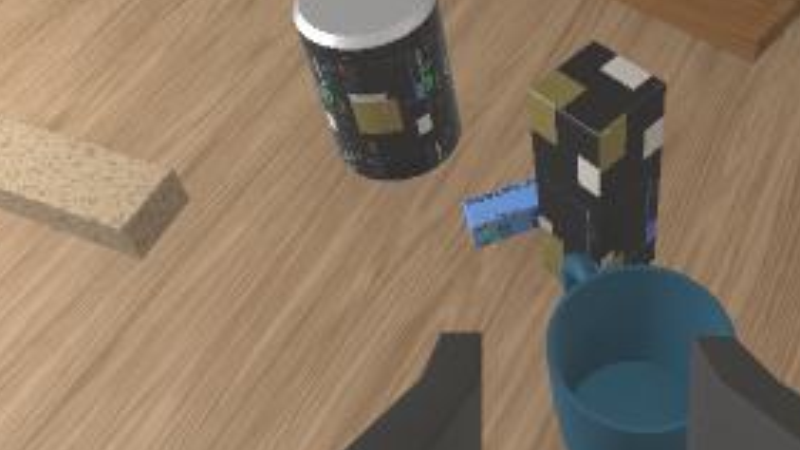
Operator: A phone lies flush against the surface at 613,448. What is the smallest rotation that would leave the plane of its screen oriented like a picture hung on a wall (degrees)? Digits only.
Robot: 1
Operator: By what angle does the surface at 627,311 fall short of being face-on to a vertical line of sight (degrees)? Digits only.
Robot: 88
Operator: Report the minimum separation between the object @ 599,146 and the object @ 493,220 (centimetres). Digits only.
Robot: 1.2
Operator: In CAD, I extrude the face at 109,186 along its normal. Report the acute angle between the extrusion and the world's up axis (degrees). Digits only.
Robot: 0
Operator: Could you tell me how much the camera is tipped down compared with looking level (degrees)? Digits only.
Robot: 52
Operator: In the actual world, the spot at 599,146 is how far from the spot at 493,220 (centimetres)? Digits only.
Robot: 12.7
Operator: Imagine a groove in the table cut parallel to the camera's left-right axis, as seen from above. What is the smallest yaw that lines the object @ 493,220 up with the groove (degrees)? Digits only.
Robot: 15
